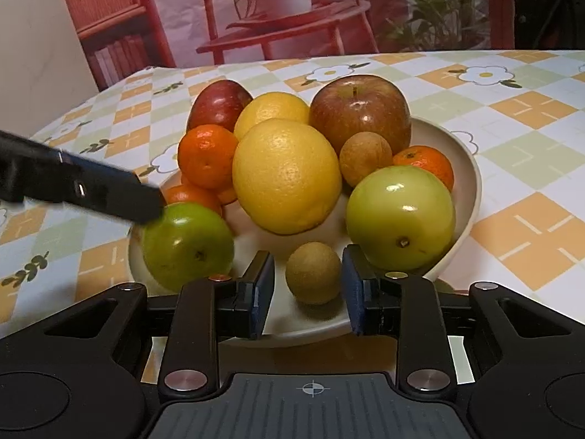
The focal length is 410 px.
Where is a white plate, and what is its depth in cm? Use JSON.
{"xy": [285, 316], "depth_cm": 15.2}
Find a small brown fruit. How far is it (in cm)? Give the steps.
Location: (365, 153)
Edges: (340, 168), (387, 141)
Size in pixels = sqrt((387 - 340)**2 + (168 - 141)**2) = 54 px
Real size ~ 2.7 cm
Distance from the camera = focal length * real size / size in pixels = 410 * 2.7 / 54 = 20.5 cm
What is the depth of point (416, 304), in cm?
8.2
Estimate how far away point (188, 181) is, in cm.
23.5
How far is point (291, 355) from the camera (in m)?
0.14
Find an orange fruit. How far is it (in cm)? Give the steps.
Location: (205, 151)
Edges: (201, 186), (210, 125)
Size in pixels = sqrt((210 - 201)**2 + (186 - 125)**2) = 62 px
Real size ~ 3.6 cm
Distance from the camera = focal length * real size / size in pixels = 410 * 3.6 / 62 = 23.8 cm
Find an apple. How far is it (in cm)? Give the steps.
Location: (353, 104)
Edges: (309, 114), (409, 113)
Size in pixels = sqrt((409 - 309)**2 + (114 - 113)**2) = 100 px
Real size ~ 5.9 cm
Distance from the camera = focal length * real size / size in pixels = 410 * 5.9 / 100 = 24.2 cm
